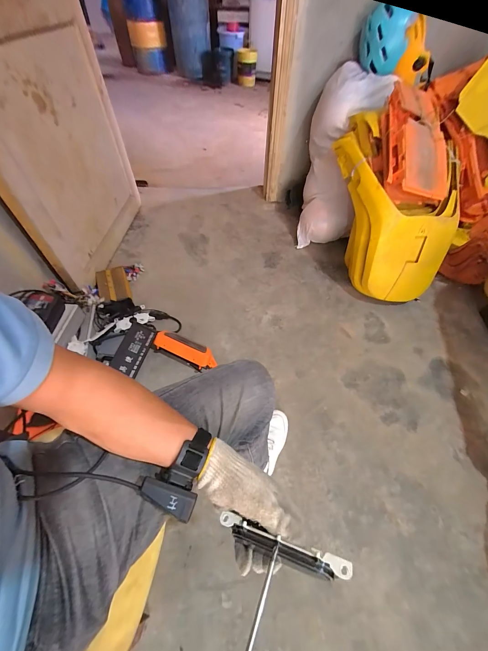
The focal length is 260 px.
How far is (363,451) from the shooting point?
0.807m

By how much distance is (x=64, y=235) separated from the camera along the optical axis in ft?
3.016

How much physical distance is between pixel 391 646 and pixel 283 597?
24.6 centimetres

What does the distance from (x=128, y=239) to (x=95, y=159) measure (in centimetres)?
40.7

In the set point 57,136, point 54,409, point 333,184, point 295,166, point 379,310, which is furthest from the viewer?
point 295,166

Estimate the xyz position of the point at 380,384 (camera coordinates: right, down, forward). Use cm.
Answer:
(49.9, 21.6, 94.1)

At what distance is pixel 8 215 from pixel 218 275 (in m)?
0.719

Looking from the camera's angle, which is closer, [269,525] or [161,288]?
[269,525]

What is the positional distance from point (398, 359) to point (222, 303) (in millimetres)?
770

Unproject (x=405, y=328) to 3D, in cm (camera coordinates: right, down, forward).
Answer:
(69.4, 1.1, 110.7)

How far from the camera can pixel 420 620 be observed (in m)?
0.587

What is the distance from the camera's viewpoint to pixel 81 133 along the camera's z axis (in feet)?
3.226

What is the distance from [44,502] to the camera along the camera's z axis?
0.294 meters

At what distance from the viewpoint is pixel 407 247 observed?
40.57 inches

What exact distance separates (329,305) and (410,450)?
62.7 centimetres

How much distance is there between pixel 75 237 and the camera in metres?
0.973

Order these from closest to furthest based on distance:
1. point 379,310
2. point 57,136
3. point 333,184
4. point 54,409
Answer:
1. point 54,409
2. point 57,136
3. point 379,310
4. point 333,184

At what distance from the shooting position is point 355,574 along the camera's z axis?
0.644m

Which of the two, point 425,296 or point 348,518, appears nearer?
point 348,518

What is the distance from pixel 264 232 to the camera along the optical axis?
158.9 cm

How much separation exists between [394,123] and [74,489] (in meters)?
1.489

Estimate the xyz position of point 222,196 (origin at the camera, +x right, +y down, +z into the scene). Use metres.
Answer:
(-0.160, -0.958, 1.910)

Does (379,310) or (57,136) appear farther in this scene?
(379,310)
